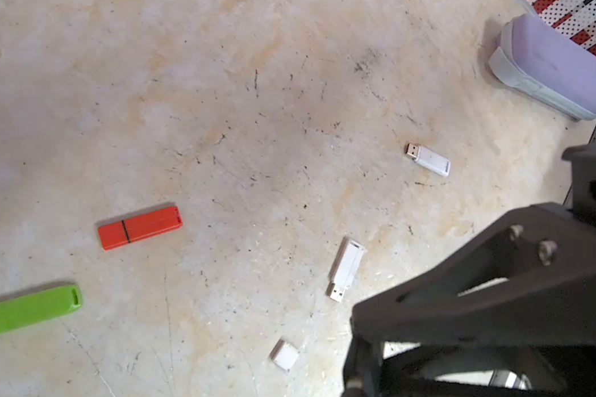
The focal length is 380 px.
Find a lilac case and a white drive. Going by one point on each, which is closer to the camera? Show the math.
Lilac case: pixel (550, 65), depth ≈ 46.6 cm
White drive: pixel (428, 161), depth ≈ 41.2 cm
Comparison: 41.2 < 46.6
Closer to the camera: white drive
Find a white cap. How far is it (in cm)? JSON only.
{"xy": [284, 354], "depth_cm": 32.0}
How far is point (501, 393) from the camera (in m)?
0.118
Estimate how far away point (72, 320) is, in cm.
27.1
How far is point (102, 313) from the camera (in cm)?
27.8
